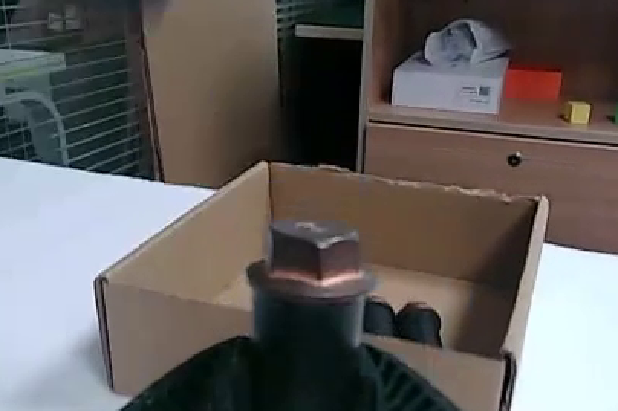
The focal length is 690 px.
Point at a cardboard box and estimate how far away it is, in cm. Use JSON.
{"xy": [471, 89], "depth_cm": 116.9}
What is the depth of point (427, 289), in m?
0.375
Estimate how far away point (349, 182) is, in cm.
39.2
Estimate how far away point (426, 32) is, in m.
1.347
